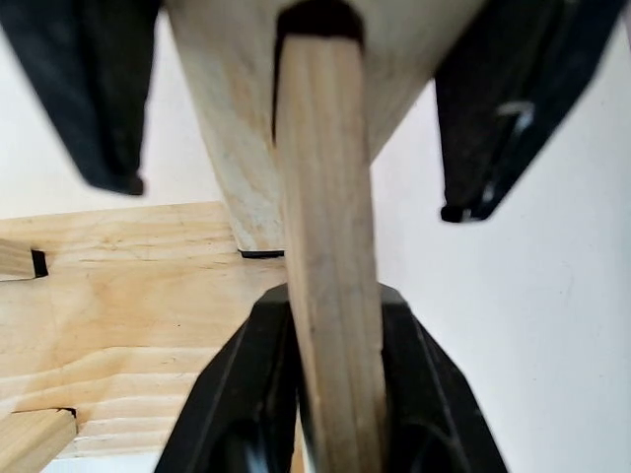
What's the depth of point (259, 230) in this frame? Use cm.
Roughly 12.4 centimeters.
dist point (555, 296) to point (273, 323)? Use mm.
Approximately 205 millimeters.
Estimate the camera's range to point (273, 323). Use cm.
Its depth is about 6.6 centimeters.
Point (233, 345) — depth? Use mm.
Estimated at 63 millimeters.
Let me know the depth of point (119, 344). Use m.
It's roughly 0.172 meters from the lens.
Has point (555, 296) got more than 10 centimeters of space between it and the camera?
Yes
